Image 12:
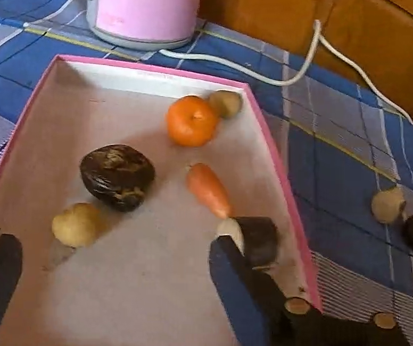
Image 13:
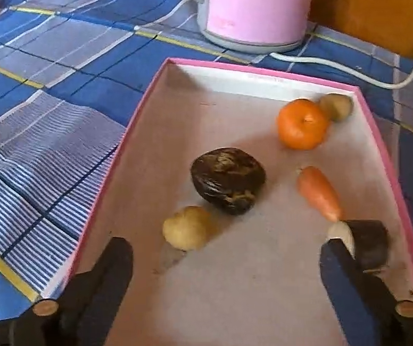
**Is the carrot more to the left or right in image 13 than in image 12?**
Right

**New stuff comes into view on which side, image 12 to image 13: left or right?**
Left

